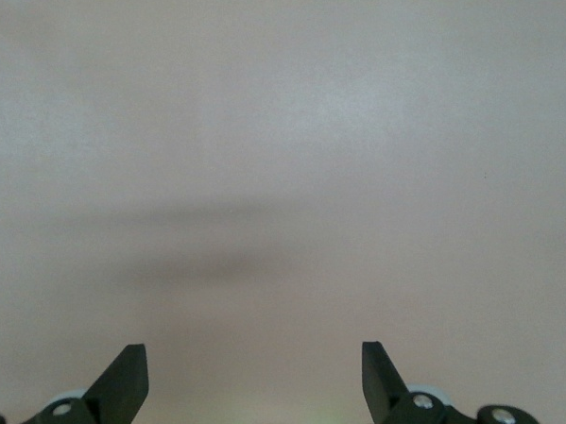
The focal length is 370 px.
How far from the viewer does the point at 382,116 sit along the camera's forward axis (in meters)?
0.597

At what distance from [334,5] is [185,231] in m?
0.441

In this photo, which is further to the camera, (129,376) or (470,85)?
(470,85)

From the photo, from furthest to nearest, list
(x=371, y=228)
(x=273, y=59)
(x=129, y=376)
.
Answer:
1. (x=371, y=228)
2. (x=273, y=59)
3. (x=129, y=376)

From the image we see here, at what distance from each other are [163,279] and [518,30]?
0.708 meters

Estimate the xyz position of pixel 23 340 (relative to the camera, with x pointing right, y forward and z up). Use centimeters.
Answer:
(-48.1, 66.3, -23.8)

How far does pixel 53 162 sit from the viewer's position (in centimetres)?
61.6

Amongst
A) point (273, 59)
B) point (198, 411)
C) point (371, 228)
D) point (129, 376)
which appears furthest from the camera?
point (198, 411)

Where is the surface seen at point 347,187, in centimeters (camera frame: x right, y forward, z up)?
(10.8, 61.7, 4.1)

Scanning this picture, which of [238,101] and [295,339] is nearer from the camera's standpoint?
[238,101]

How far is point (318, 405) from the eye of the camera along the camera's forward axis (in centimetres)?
68.0

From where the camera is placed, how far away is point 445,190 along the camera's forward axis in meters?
0.614

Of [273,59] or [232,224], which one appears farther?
[232,224]

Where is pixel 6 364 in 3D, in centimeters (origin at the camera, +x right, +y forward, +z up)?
(-51.8, 67.0, -28.5)

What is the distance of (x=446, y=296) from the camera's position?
64.5 centimetres

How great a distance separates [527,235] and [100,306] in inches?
29.97

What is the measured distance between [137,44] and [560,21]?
664 mm

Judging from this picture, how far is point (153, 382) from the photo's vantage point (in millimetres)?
676

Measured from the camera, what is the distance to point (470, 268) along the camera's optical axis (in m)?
0.636

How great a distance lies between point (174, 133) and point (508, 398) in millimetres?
770

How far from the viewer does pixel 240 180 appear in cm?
61.7

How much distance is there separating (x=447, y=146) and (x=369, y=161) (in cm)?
12.9

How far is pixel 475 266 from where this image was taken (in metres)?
0.635
